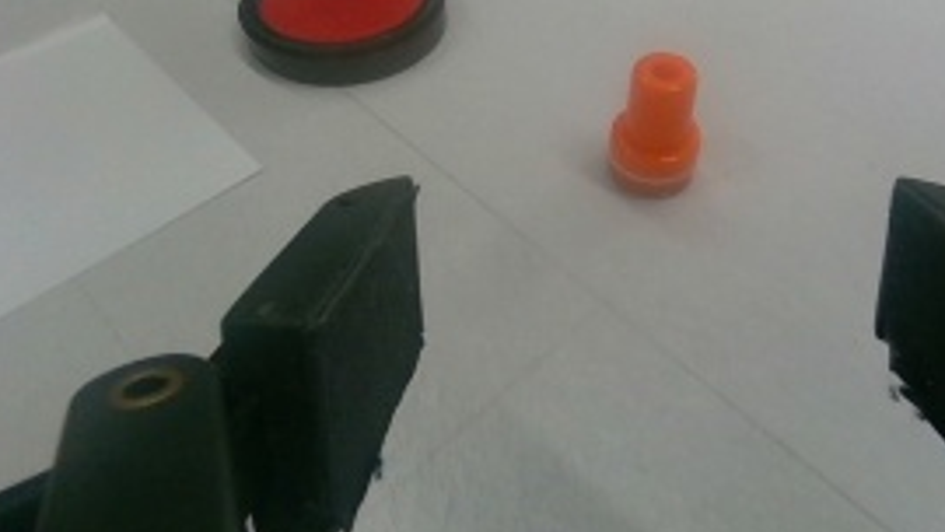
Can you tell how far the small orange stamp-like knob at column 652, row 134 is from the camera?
Approximately 207 mm.
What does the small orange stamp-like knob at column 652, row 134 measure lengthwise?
Approximately 39 mm.
